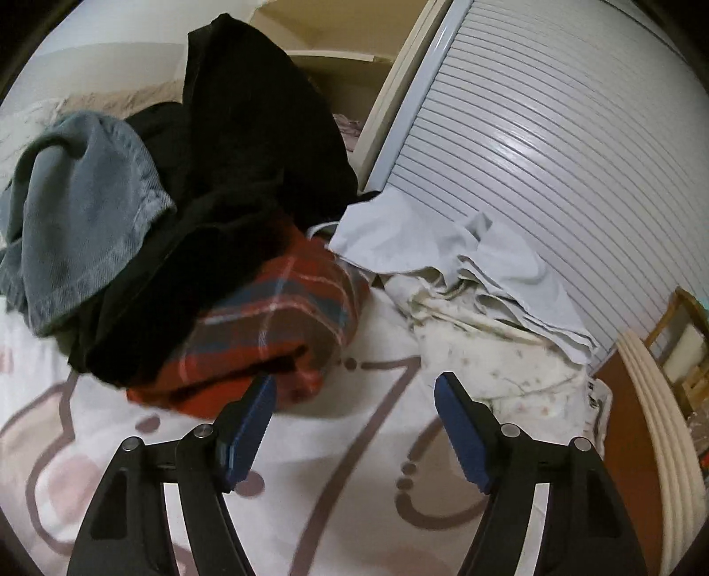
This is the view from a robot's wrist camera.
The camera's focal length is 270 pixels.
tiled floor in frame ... No
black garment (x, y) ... x=248, y=155
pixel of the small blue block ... Can't see any small blue block
